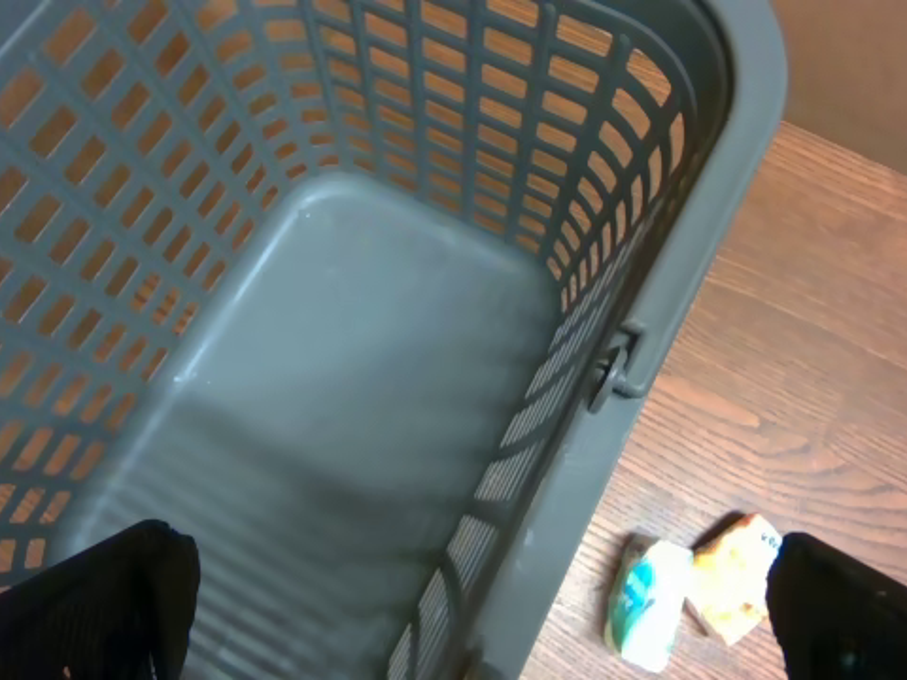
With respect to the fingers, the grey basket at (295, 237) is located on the left.
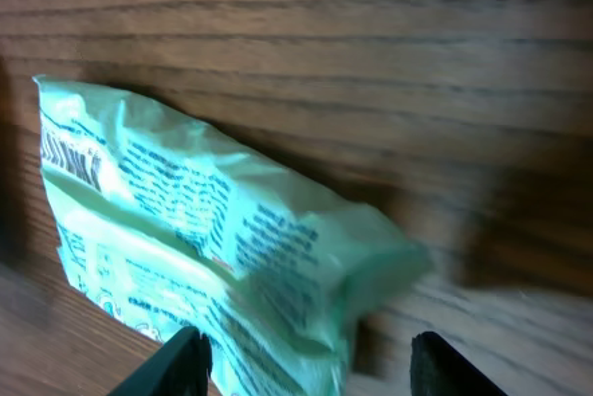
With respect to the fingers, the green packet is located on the left.
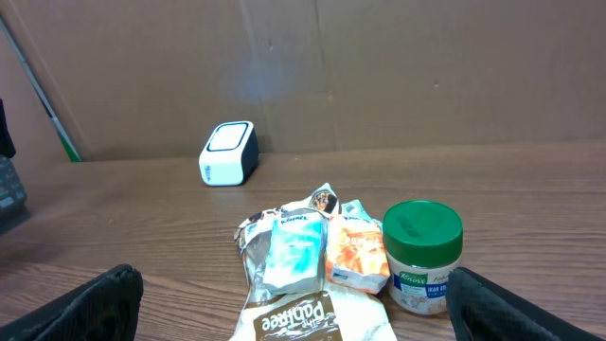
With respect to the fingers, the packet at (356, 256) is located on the right.
